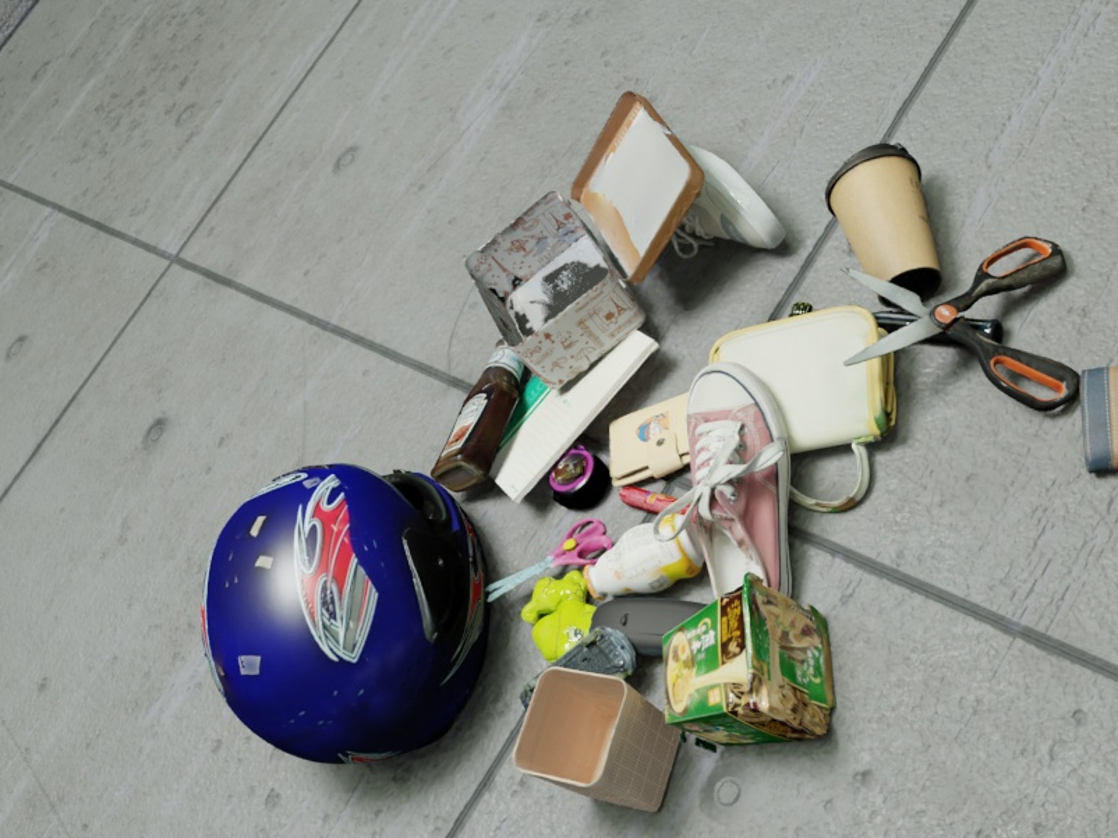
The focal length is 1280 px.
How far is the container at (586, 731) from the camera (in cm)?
105.8
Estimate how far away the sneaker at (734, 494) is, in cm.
109.4
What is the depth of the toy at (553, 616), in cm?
118.7
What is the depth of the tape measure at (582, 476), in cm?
125.0
